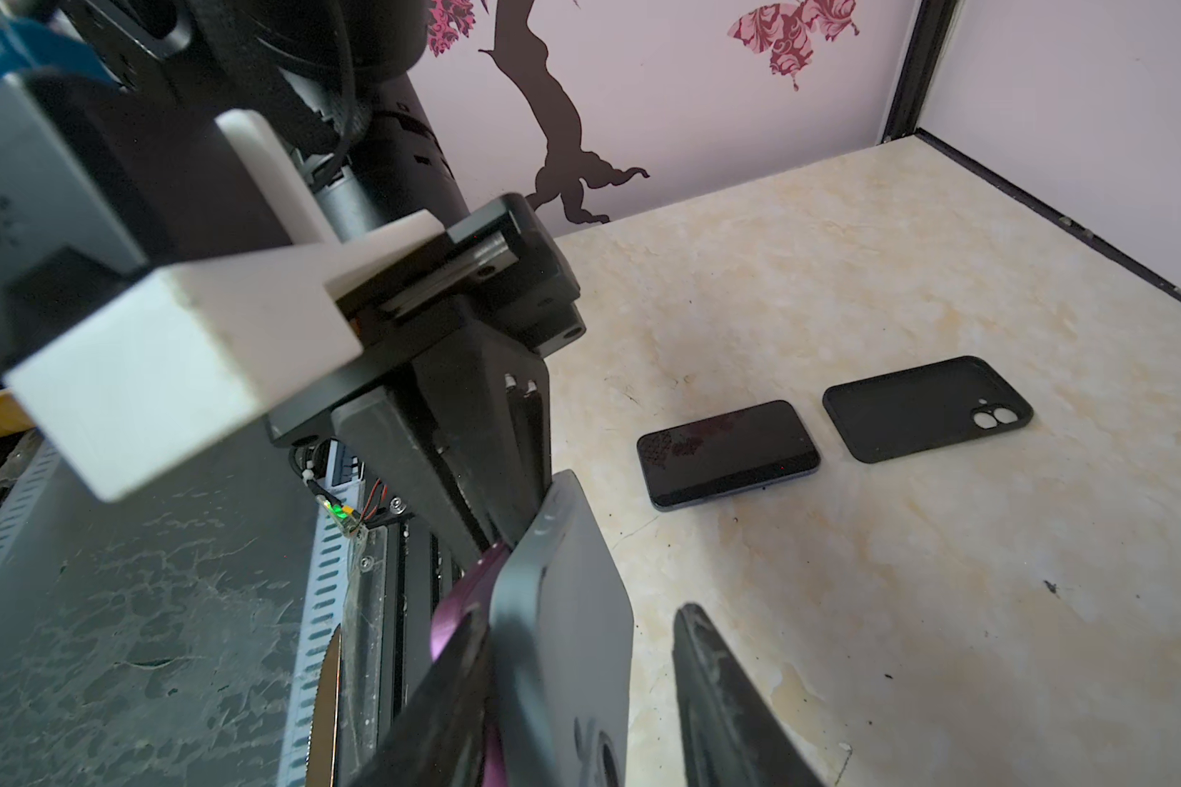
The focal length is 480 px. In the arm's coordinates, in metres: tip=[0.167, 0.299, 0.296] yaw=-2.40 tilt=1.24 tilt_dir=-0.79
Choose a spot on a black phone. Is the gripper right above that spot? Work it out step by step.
Black phone: pixel (746, 448)
Going straight down, the gripper lands at: (596, 684)
Gap right in the image ≈ 0.116 m
Gap up in the image ≈ 0.208 m
Image right, in the arm's axes = (cos(yaw), sin(yaw)) = (cos(-2.40), sin(-2.40)) = (-0.737, -0.675)
Image up, in the arm's axes = (-sin(yaw), cos(yaw)) = (0.675, -0.737)
Move = gap right × image right + gap up × image up = 0.116 × (-0.737, -0.675) + 0.208 × (0.675, -0.737) = (0.055, -0.232) m
New position = tip + move = (0.167, 0.299) + (0.055, -0.232) = (0.222, 0.067) m
Length of the move = √(0.055² + (-0.232)²) = 0.238 m
Lined up (within 0.02 m)? 0.238 ≥ 0.02, so no
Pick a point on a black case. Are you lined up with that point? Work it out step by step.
Black case: pixel (898, 413)
Going straight down, the gripper lands at: (596, 684)
Gap right in the image ≈ 0.253 m
Gap up in the image ≈ 0.228 m
Image right, in the arm's axes = (cos(yaw), sin(yaw)) = (cos(-2.40), sin(-2.40)) = (-0.737, -0.675)
Image up, in the arm's axes = (-sin(yaw), cos(yaw)) = (0.675, -0.737)
Move = gap right × image right + gap up × image up = 0.253 × (-0.737, -0.675) + 0.228 × (0.675, -0.737) = (-0.033, -0.339) m
New position = tip + move = (0.167, 0.299) + (-0.033, -0.339) = (0.134, -0.040) m
Length of the move = √((-0.033)² + (-0.339)²) = 0.341 m
Lined up (within 0.02 m)? 0.341 ≥ 0.02, so no
